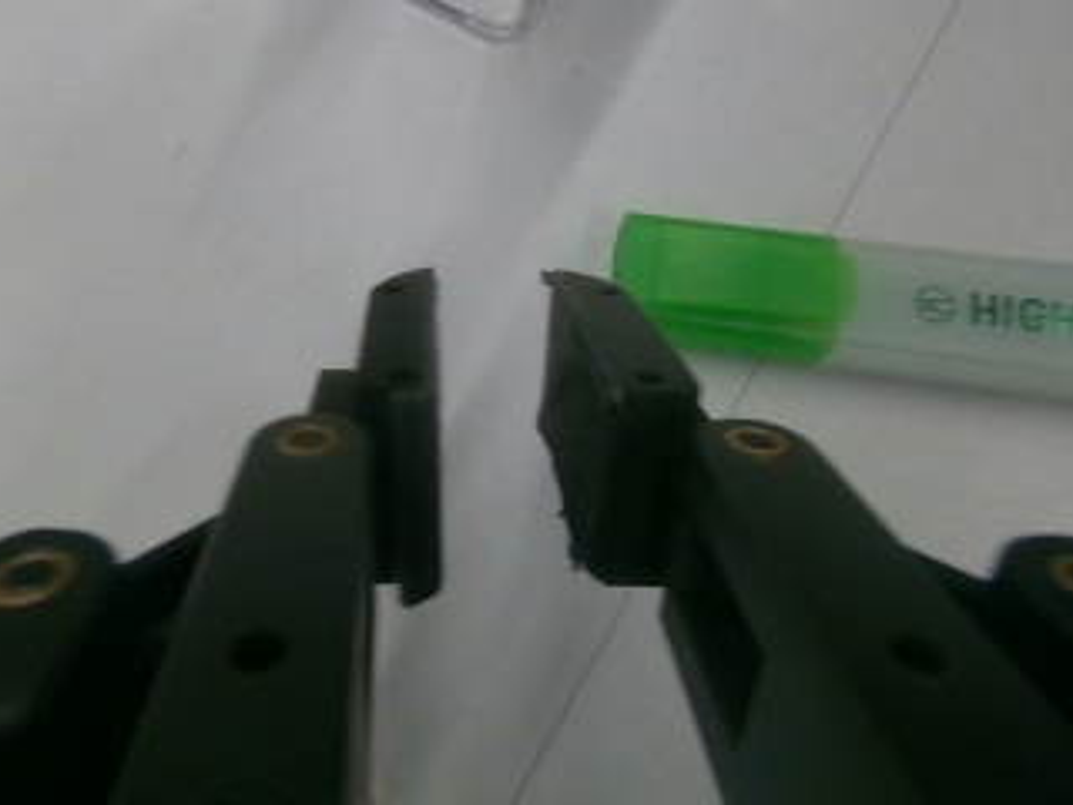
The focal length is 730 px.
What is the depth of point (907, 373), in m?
0.138
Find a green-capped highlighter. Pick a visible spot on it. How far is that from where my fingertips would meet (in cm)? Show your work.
Where the fingertips would meet: pixel (475, 371), depth ≈ 10.8 cm
Green-capped highlighter: pixel (920, 313), depth ≈ 13.0 cm
Forward = object depth - fingertip depth = 13.0 - 10.8 = 2.2 cm
Right of the fingertips ≈ 8.1 cm
Down from the fingertips ≈ -1.2 cm
Straight-line distance = √(forward² + right² + down²) = √(2.2² + 8.1² + (-1.2)²) = 8.5 cm
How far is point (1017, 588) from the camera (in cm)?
6.2
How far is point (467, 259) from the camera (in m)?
0.149
